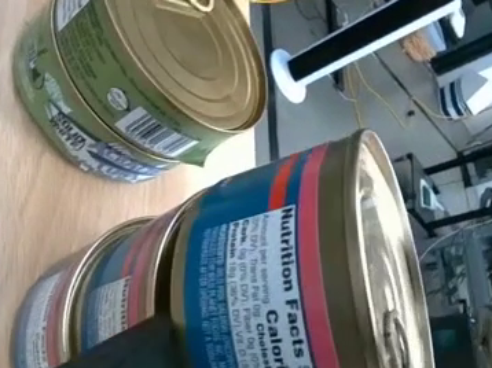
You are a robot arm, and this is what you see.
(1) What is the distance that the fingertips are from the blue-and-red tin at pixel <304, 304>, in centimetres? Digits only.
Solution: 2.4
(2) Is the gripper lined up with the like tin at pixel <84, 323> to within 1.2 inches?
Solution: no
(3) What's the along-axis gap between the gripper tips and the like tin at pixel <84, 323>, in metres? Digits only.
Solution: 0.019
